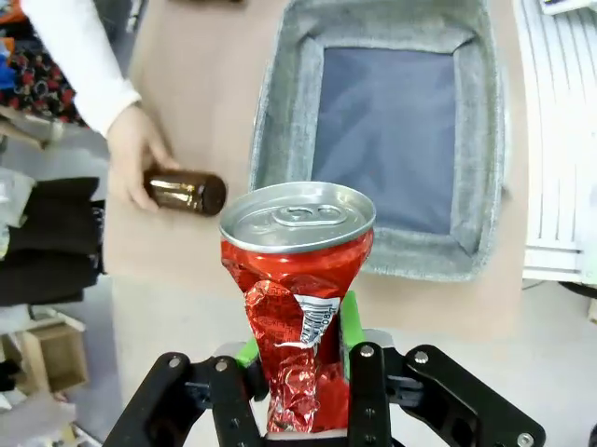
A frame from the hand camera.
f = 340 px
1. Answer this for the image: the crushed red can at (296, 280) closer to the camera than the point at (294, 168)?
Yes
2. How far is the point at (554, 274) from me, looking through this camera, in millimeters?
Around 405 mm
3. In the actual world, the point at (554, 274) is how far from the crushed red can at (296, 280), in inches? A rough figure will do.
Around 19 in
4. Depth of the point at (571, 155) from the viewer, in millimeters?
Around 391 mm
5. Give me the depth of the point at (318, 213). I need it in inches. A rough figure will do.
Around 5 in
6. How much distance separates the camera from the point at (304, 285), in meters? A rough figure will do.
Around 0.11 m
